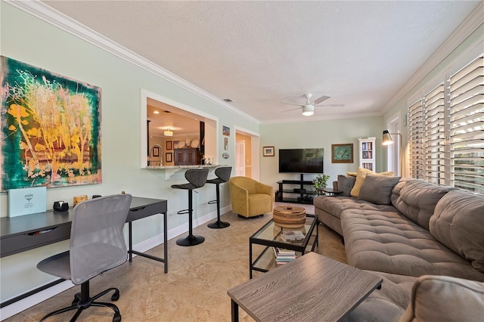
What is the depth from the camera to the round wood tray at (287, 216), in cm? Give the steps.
Edge pixels: (272, 216), (306, 216)
Real size across the line of sight ≈ 38.0 cm
Size in pixels = 306 - 272 = 34 px
Focal length ≈ 210 px
Distance from the camera = focal length * real size / size in pixels = 210 * 38.0 / 34 = 234.7 cm
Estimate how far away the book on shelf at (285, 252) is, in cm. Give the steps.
Edge pixels: (273, 251), (295, 252)
Real size across the line of sight ≈ 21.9 cm
Size in pixels = sqrt((295 - 273)^2 + (252 - 251)^2) = 22 px
Distance from the camera = focal length * real size / size in pixels = 210 * 21.9 / 22 = 209.0 cm
